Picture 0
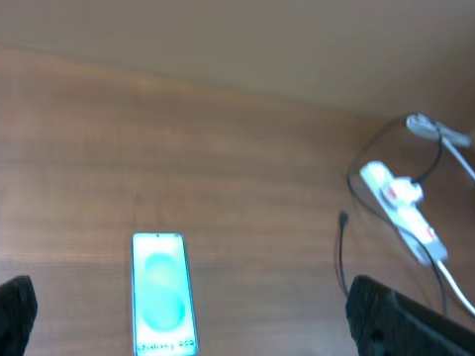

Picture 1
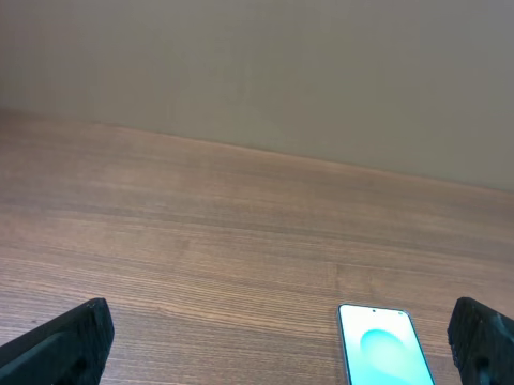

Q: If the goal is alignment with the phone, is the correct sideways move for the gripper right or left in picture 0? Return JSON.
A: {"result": "left"}
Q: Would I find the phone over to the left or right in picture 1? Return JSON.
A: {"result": "right"}
